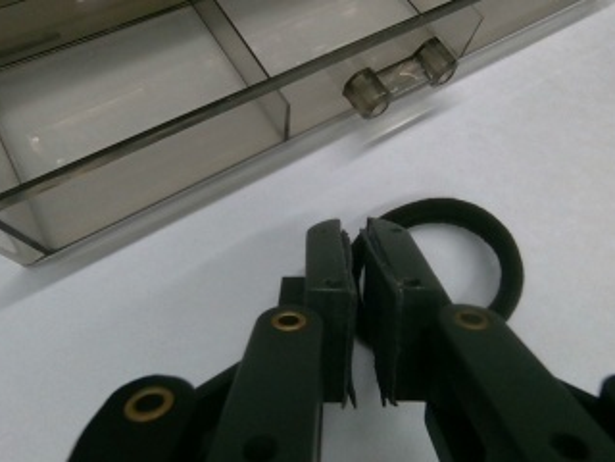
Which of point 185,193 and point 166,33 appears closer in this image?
point 185,193

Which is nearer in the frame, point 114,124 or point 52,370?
point 52,370

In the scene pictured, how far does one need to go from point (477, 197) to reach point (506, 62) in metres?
0.059

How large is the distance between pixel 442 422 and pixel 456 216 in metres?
0.069

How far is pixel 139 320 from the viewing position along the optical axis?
106 millimetres

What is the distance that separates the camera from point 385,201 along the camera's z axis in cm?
12.4

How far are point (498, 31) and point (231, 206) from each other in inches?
4.42

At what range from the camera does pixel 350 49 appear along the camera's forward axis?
0.107 metres

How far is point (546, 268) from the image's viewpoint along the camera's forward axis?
0.119 metres

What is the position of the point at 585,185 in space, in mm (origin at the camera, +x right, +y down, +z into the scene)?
(88, -14, 131)

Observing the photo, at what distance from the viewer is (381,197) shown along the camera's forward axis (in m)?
0.125

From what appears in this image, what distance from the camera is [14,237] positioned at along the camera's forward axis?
95mm

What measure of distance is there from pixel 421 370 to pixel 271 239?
0.060m

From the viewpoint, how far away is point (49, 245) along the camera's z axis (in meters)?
0.105

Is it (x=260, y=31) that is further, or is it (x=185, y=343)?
(x=260, y=31)

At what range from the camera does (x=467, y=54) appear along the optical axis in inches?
5.82

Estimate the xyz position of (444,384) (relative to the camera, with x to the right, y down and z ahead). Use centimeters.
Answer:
(2.1, 2.3, 6.3)

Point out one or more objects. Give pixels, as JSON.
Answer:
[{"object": "black ring", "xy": [467, 251]}, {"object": "clear bar handle", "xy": [402, 77]}]
